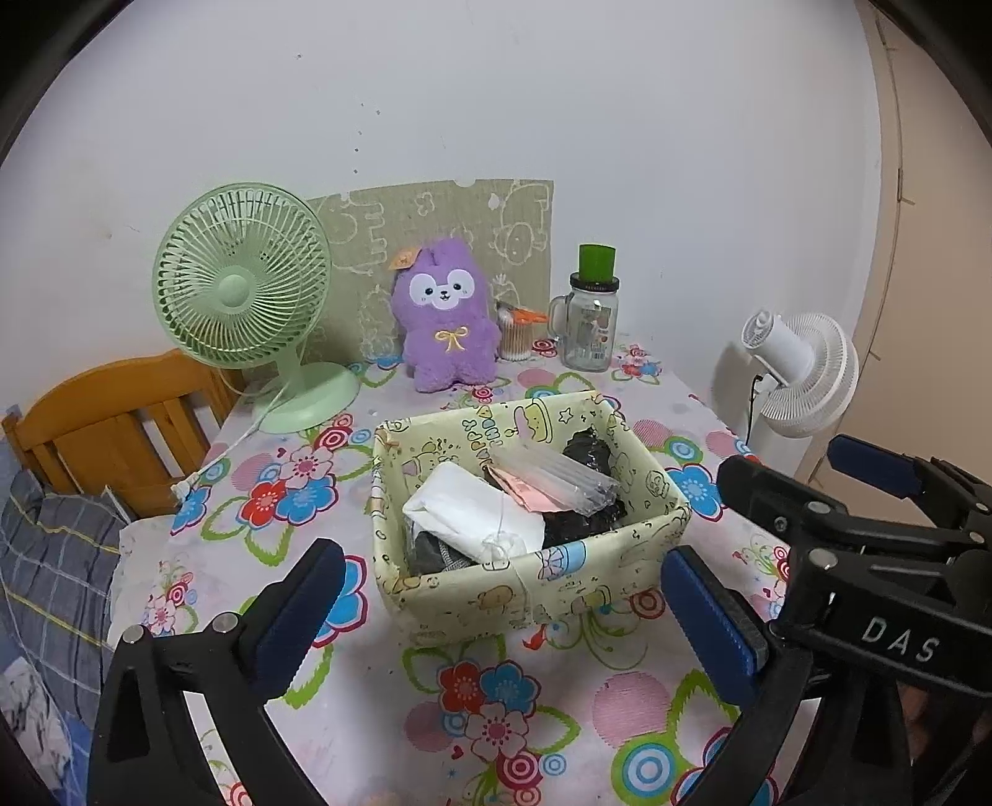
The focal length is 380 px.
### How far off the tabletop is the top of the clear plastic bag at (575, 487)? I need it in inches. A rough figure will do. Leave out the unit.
3

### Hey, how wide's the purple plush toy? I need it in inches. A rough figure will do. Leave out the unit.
5

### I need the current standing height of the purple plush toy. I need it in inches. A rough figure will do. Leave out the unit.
7

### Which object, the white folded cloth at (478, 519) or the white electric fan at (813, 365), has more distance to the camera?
white electric fan

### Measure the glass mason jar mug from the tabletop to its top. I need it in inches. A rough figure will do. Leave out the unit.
5

